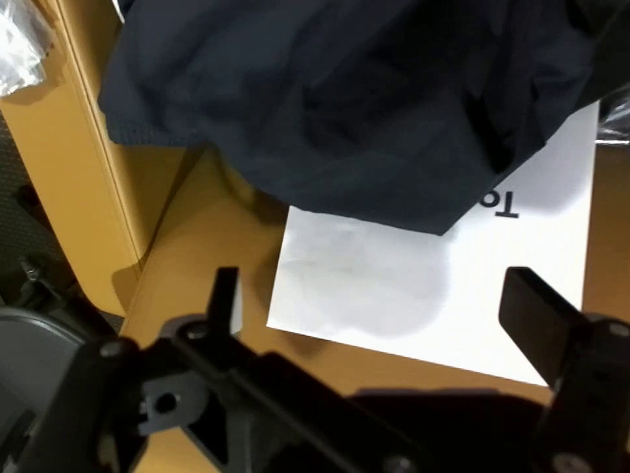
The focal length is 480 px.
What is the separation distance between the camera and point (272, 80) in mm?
262

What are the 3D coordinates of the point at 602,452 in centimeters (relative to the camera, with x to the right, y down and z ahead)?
(4.2, 3.2, 7.3)

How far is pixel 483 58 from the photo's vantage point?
0.272 metres

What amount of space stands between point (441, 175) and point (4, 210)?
165.8cm

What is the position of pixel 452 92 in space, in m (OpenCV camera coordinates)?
(0.073, -0.077, 0.262)

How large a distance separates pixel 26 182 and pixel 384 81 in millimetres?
1487

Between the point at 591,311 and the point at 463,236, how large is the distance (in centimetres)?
10.8

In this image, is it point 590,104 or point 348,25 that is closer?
point 348,25

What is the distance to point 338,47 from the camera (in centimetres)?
24.2

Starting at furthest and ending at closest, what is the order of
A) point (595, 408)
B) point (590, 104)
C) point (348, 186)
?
point (590, 104)
point (348, 186)
point (595, 408)

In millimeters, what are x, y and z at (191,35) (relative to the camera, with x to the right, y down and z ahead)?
(-69, -112, 266)

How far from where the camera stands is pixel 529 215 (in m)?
0.384

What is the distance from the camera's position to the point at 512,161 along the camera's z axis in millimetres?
286

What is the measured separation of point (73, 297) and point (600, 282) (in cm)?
109.0

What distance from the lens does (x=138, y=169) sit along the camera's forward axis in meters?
0.422

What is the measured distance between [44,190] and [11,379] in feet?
3.335

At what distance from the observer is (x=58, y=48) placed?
1.085 ft

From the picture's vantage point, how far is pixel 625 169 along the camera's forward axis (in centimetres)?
47.0

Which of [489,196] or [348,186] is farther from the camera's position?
[489,196]

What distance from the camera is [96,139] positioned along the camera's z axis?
378 mm

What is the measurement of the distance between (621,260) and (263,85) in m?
0.324

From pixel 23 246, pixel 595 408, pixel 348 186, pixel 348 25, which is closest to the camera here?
pixel 595 408

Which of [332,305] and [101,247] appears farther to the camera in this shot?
[101,247]
